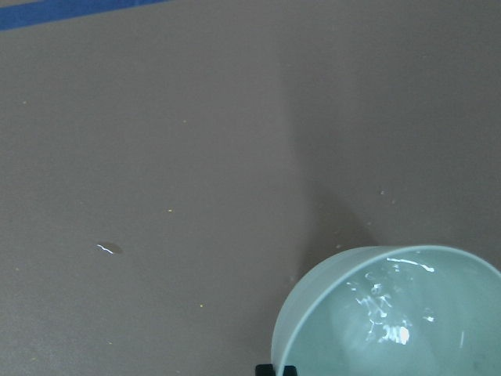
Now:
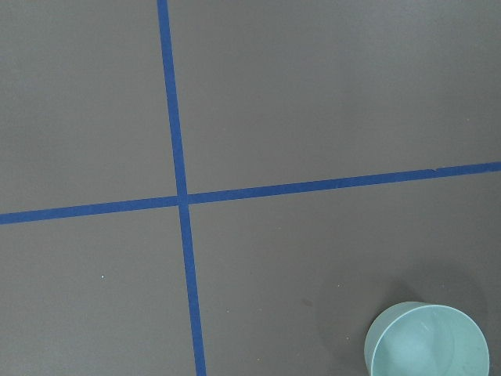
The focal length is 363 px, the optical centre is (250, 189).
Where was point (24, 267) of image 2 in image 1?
out of view
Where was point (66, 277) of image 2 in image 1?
out of view
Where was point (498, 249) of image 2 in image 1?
[485, 115]
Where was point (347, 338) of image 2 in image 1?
[202, 305]
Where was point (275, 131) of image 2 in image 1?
out of view
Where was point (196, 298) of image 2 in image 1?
out of view
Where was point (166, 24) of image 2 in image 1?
out of view
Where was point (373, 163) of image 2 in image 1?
out of view
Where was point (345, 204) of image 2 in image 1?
[164, 41]
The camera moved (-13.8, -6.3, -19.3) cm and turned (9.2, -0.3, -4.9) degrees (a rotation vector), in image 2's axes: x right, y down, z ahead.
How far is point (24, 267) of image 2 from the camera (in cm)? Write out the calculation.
In image 1: out of view, so can't triangulate
Depth ≈ 36.0 cm
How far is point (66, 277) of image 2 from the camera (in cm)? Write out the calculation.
In image 1: out of view, so can't triangulate
Depth ≈ 36.4 cm
